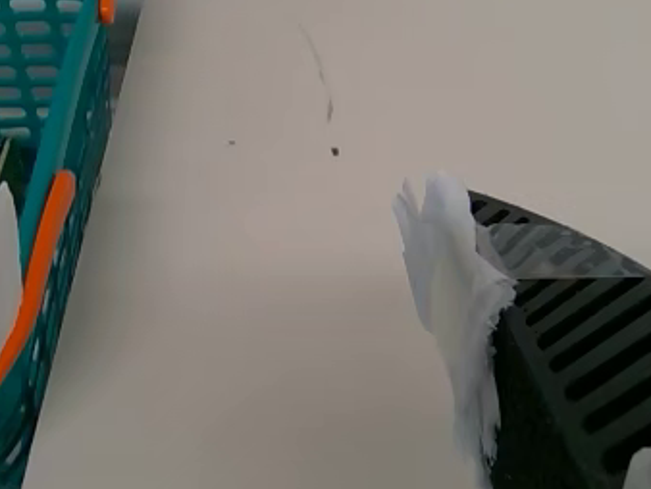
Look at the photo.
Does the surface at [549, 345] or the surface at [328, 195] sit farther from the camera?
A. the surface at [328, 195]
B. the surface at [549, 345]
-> A
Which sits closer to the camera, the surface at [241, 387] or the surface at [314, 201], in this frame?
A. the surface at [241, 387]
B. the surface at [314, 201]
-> A
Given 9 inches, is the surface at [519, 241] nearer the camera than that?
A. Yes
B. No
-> A
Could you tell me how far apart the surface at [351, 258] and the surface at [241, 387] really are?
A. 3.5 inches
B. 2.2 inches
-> A
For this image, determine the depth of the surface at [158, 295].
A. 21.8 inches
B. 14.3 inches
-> B
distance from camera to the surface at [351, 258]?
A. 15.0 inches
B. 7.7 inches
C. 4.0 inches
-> A
